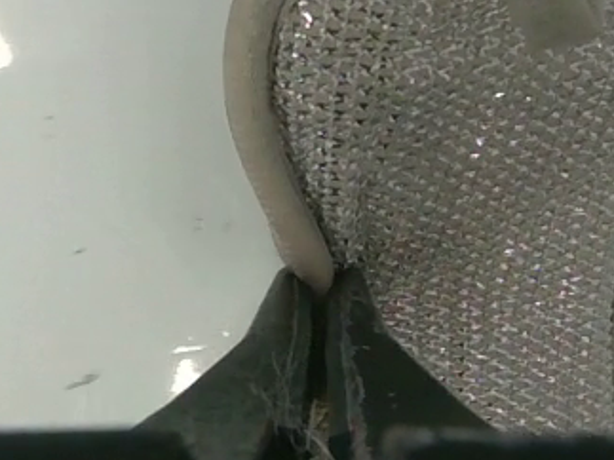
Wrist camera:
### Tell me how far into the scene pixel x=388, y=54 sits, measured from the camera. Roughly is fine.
13 cm

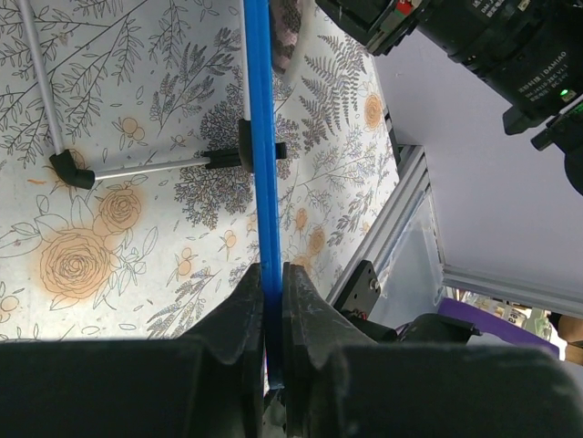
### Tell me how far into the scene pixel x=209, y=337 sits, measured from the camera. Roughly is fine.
8 cm

